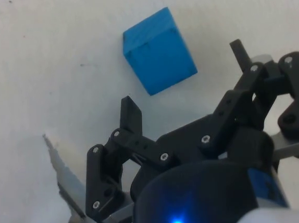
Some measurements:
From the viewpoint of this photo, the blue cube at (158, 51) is 0.267 meters away.
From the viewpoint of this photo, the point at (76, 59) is 0.319 meters away.
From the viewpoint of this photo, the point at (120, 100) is 0.350 meters away.
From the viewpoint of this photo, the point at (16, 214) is 0.445 meters away.
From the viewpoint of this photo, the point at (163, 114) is 0.364 meters away.
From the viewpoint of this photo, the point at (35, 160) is 0.390 meters away.
